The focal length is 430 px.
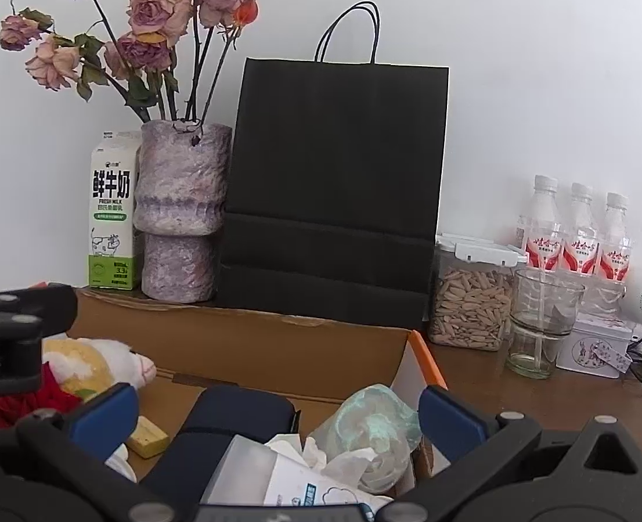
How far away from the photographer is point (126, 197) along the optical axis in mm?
561

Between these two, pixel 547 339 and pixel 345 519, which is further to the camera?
pixel 547 339

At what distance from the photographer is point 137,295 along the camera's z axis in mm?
567

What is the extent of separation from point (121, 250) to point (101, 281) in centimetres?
5.7

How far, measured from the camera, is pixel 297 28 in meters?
0.571

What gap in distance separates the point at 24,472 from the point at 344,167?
1.508ft

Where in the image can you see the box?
(279, 331)

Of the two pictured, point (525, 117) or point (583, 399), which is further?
point (525, 117)

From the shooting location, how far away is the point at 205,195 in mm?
530

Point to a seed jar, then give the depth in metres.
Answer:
(470, 302), 0.491 metres

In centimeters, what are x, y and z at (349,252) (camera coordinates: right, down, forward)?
(3.3, -1.0, 50.1)

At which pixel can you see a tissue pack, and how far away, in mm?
(307,482), 159 mm

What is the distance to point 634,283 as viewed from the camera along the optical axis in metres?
0.504

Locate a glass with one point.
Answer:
(543, 325)

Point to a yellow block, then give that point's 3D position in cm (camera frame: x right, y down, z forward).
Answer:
(148, 438), at (-10.7, 11.1, 23.9)

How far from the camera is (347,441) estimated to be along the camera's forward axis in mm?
204

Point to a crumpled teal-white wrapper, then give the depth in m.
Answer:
(371, 424), 0.214 m

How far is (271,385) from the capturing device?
343 millimetres

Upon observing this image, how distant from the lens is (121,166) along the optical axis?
553 mm

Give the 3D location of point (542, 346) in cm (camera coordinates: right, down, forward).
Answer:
(25.0, 9.2, 43.3)

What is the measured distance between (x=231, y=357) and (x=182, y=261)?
9.82 inches

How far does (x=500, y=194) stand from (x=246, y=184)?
0.345 metres
